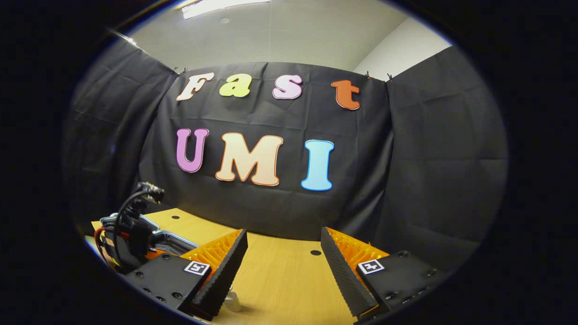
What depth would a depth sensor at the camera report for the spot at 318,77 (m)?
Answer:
0.860 metres
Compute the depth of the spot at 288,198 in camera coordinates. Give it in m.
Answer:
0.759 metres
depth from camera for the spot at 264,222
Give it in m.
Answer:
0.751 metres
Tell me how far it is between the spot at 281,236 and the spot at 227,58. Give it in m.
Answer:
2.970 metres
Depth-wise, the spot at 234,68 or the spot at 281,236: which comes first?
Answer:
the spot at 281,236
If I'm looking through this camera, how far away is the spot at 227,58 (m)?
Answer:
1.825 metres
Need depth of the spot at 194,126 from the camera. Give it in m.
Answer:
0.793 metres
